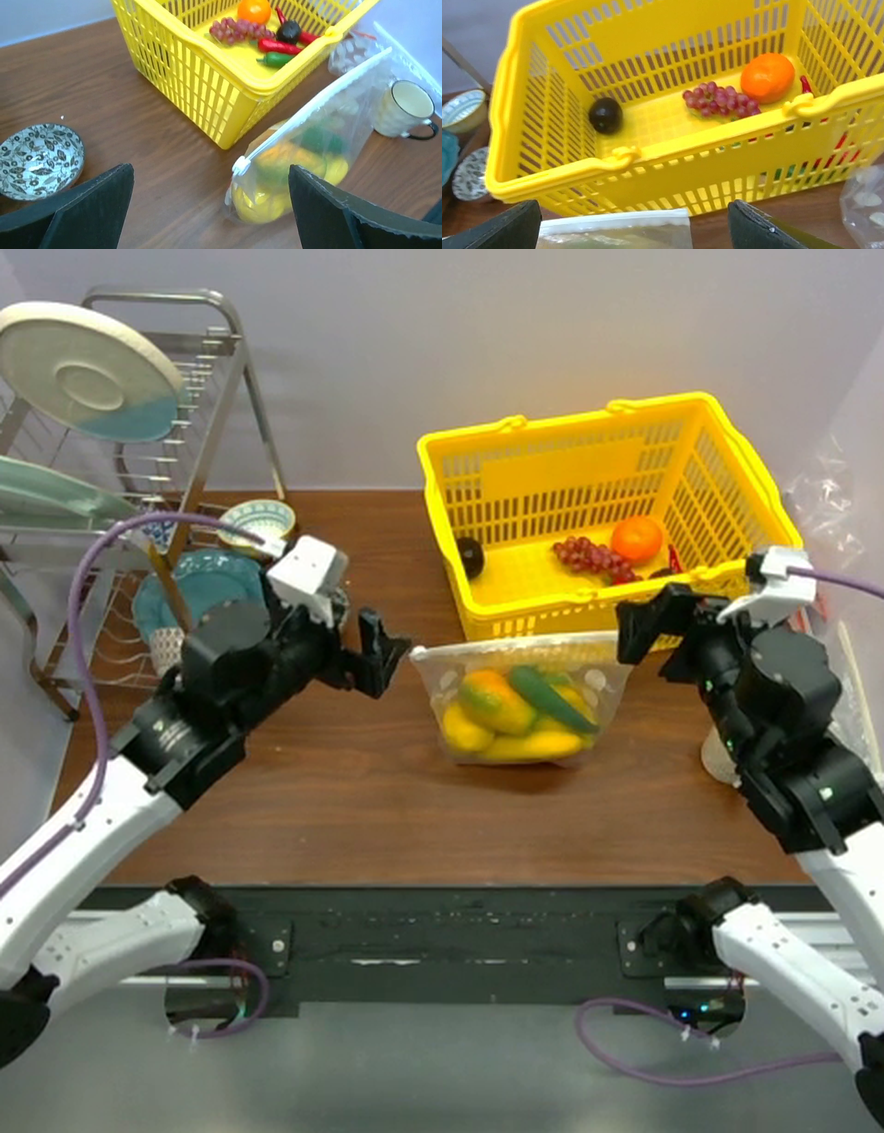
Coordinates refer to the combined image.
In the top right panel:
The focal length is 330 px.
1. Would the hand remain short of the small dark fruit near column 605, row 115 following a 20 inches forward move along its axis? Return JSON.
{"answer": false}
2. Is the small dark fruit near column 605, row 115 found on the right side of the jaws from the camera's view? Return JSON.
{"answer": false}
